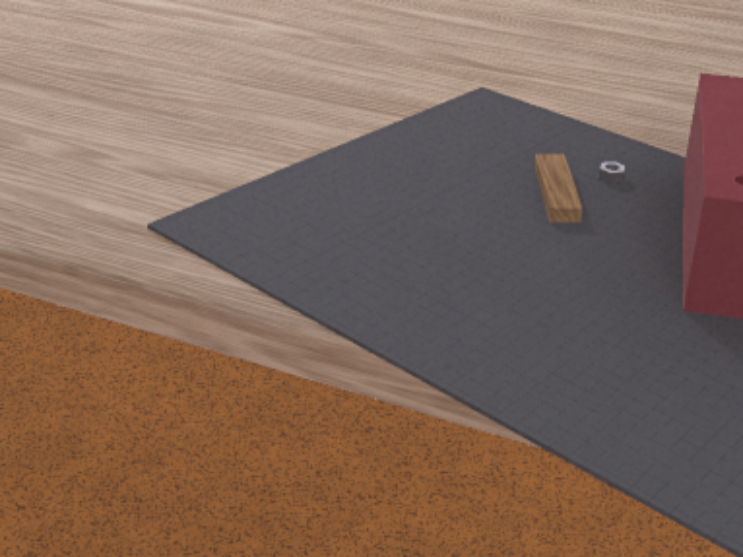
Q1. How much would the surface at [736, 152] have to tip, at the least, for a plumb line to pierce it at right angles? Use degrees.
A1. 0

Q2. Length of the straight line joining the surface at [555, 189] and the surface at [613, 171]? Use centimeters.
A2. 4.3

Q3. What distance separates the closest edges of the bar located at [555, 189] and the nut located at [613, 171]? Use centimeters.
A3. 1.8

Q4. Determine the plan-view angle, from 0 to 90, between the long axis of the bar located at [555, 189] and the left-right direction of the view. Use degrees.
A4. 89

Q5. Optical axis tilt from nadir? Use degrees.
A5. 58

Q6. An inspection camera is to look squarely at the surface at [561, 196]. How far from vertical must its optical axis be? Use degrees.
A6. 0

